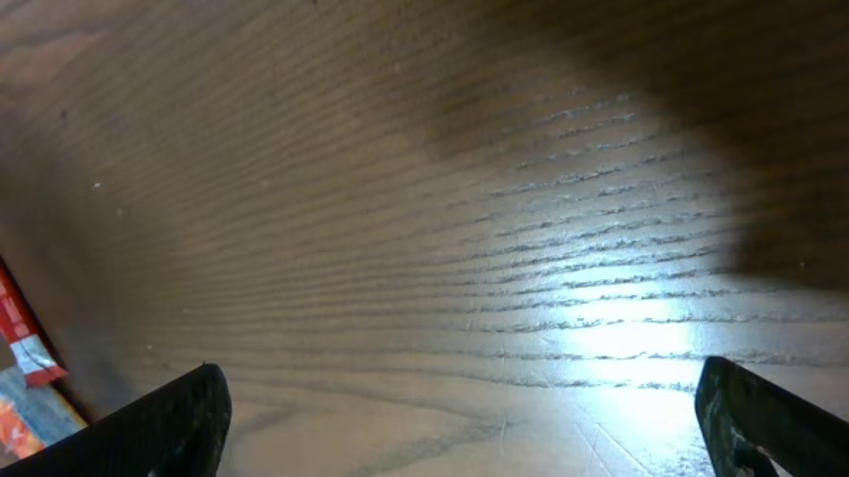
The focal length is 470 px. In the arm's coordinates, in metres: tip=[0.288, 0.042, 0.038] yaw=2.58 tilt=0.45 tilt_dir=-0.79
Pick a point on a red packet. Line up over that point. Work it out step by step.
Red packet: at (39, 365)
Going straight down, the gripper lands at: (530, 296)
Offset right in the image ≈ -0.340 m
Offset up in the image ≈ -0.128 m
Image right, in the arm's axes = (cos(yaw), sin(yaw)) = (cos(2.58), sin(2.58)) = (-0.846, 0.533)
Image up, in the arm's axes = (-sin(yaw), cos(yaw)) = (-0.533, -0.846)
Move = offset right * image right + offset up * image up = -0.340 * (-0.846, 0.533) + (-0.128) * (-0.533, -0.846) = (0.356, -0.073) m
New position = tip + move = (0.288, 0.042) + (0.356, -0.073) = (0.644, -0.031) m
Length of the move = sqrt(0.356^2 + (-0.073)^2) = 0.363 m
Lined up before the move (within 0.02 m)? 0.363 >= 0.02, so no
